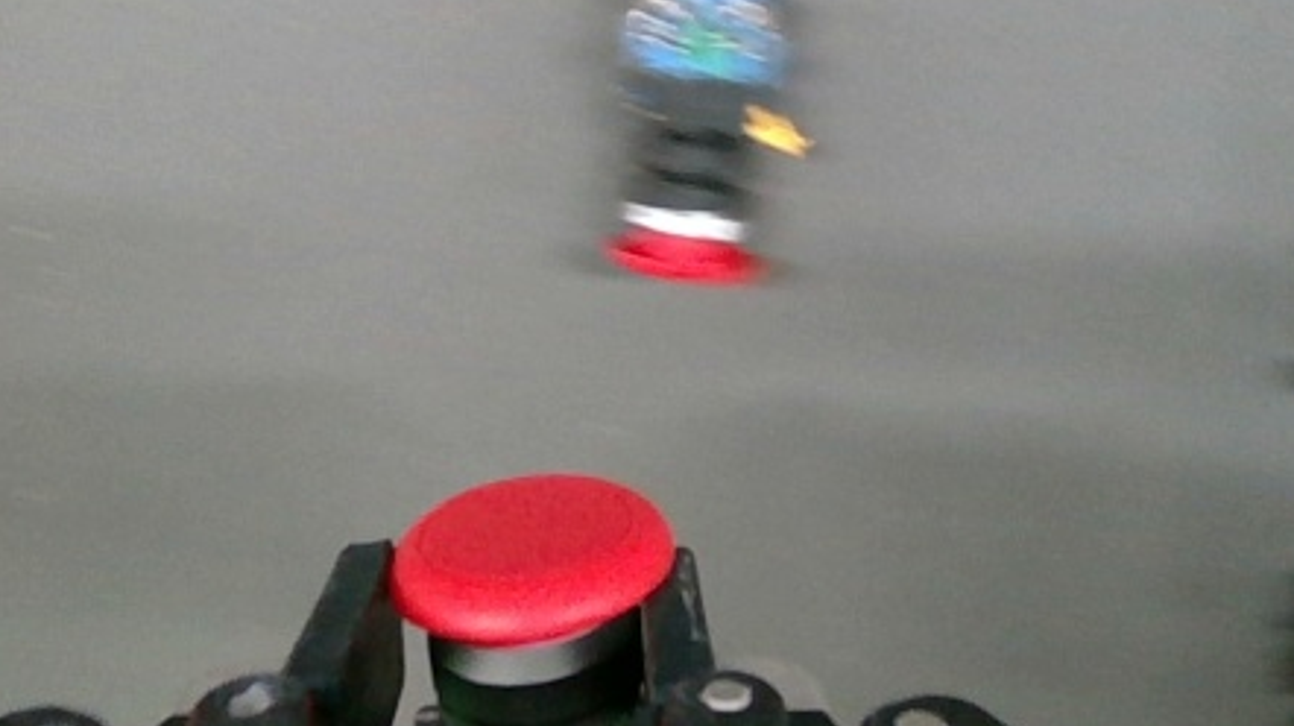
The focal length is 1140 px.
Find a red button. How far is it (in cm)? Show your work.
Position in the image: (531, 569)
Opposite edges: (393, 562), (671, 562)
Size in pixels = 671 - 393 = 278 px
Actual size ≈ 3.7 cm
Depth = focal length × actual size / size in pixels = 1140 × 3.7 / 278 = 15.2 cm
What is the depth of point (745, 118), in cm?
28.6
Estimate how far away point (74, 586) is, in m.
0.365
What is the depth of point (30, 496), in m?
0.358
